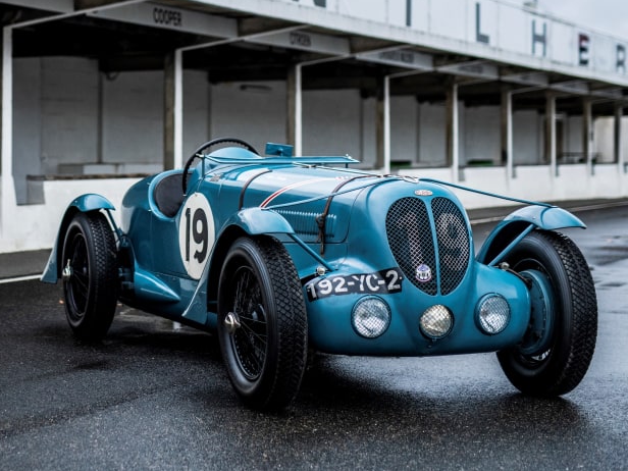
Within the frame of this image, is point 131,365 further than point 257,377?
Yes

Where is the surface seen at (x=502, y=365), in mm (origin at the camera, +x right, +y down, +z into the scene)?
(1021, 706, 6171)

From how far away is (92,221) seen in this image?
772 centimetres

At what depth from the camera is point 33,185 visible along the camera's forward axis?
15099 mm

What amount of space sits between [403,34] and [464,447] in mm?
16156

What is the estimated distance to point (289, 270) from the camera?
5461 millimetres

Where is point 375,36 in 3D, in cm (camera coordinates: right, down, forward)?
(106, -343, 1954)

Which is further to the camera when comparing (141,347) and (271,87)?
(271,87)

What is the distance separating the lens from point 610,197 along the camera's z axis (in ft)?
109

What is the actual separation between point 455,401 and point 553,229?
1.07 m

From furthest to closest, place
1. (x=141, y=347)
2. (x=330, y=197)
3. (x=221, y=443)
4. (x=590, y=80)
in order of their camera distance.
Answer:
(x=590, y=80) > (x=141, y=347) > (x=330, y=197) > (x=221, y=443)

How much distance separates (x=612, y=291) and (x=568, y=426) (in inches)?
220

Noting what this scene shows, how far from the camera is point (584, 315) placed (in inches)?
226

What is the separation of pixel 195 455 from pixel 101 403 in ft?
3.63

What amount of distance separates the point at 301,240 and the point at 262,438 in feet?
4.71

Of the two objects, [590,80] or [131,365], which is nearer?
[131,365]

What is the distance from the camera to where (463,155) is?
3748 cm

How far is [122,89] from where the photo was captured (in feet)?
75.7

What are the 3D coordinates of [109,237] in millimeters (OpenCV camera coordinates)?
(-1374, 10, 7627)

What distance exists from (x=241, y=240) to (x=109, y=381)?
122cm

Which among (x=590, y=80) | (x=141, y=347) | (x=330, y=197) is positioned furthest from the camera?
(x=590, y=80)

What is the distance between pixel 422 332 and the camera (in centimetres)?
559

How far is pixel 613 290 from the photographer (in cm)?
1076
